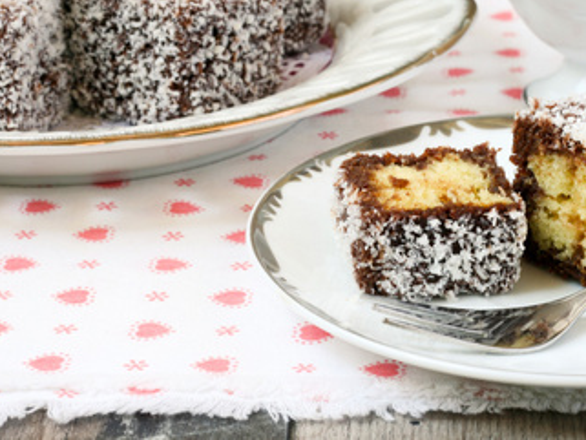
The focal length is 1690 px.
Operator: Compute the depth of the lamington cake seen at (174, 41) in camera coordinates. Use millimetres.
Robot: 502 millimetres
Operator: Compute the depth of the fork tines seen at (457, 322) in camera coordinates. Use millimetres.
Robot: 398 millimetres
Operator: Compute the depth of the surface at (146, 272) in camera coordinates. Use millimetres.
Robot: 441 millimetres
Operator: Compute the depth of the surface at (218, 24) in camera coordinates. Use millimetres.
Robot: 506 millimetres
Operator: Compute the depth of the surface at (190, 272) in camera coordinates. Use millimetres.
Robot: 441 millimetres
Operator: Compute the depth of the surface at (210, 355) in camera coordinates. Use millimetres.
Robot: 407 millimetres
